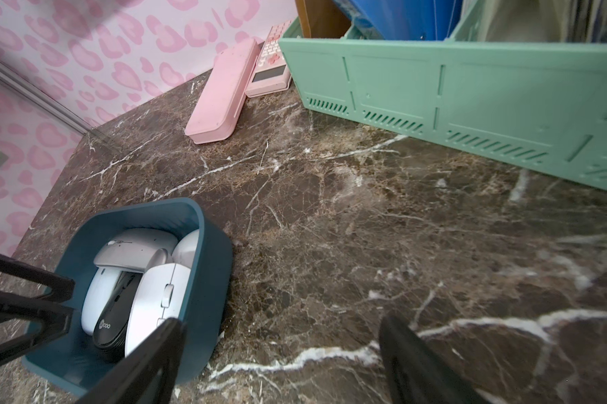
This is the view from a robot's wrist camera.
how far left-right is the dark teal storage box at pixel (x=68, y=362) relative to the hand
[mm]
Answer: 226 millimetres to the left
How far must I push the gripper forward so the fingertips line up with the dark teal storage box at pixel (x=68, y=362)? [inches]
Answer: 3.2 inches
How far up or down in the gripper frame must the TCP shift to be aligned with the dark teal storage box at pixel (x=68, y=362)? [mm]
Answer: 166 millimetres down
